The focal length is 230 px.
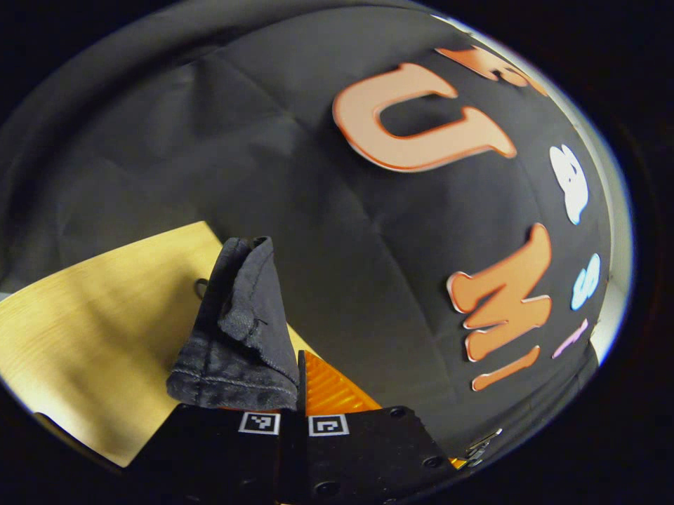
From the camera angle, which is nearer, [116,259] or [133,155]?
[116,259]

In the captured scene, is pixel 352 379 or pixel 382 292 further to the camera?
pixel 352 379

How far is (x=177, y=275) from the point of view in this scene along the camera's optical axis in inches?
13.35

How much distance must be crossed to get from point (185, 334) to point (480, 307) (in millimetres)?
619

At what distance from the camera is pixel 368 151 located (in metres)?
0.373

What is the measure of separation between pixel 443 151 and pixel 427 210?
133 millimetres

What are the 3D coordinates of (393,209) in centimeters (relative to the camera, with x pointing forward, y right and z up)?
(41.7, 11.1, 9.3)

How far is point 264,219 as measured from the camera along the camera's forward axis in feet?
1.572

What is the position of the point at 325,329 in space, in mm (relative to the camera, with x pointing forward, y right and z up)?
(569, -25, -233)

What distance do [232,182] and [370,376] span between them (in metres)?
0.754

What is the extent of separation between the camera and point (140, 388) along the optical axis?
14.4 centimetres

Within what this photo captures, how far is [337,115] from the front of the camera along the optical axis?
0.368 metres

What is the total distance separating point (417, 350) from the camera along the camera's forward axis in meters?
0.542

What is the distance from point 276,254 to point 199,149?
0.341m

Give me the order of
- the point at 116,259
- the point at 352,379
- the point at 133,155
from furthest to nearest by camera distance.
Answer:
the point at 352,379 → the point at 133,155 → the point at 116,259

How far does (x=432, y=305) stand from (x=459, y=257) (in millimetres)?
142

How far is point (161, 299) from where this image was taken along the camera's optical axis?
0.272 m

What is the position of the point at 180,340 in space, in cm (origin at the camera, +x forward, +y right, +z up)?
(26.1, -23.6, -15.8)

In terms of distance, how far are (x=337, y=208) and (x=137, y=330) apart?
1.394ft

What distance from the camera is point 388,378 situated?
0.613m

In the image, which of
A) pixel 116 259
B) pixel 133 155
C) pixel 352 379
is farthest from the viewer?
pixel 352 379

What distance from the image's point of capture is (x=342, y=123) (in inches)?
14.63

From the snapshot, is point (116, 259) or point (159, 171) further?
point (159, 171)
